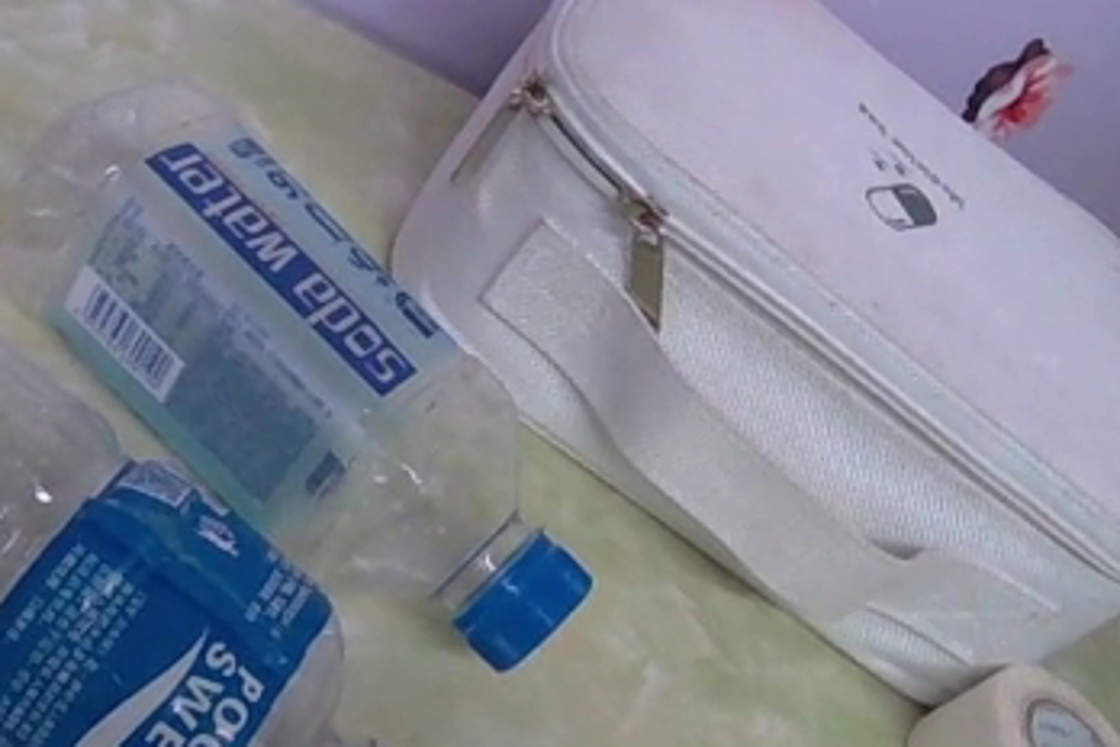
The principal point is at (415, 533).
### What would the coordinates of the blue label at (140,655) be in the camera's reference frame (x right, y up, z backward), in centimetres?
(-4.5, -2.0, -20.5)

